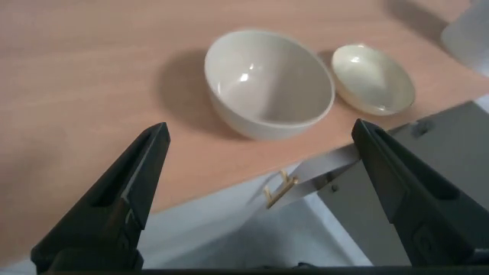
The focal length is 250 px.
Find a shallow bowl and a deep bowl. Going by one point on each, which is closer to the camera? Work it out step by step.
Shallow bowl: at (374, 79), depth ~ 37.4 cm
Deep bowl: at (267, 84), depth ~ 31.1 cm
Comparison: 31.1 < 37.4
Closer: deep bowl
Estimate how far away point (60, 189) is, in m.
0.195
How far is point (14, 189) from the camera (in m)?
0.182
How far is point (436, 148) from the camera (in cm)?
58.0
